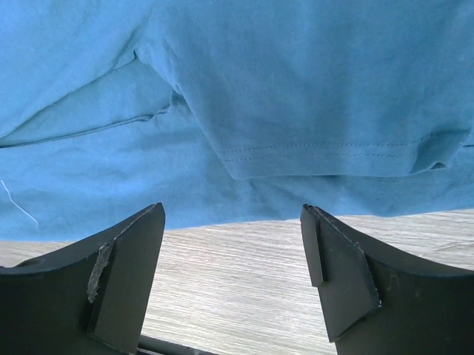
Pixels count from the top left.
> Report the distance the blue cloth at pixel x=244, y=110 lies ahead of the fingertips along the gripper's heading. (Unit: centimeters) Round it.
approx. 6 centimeters
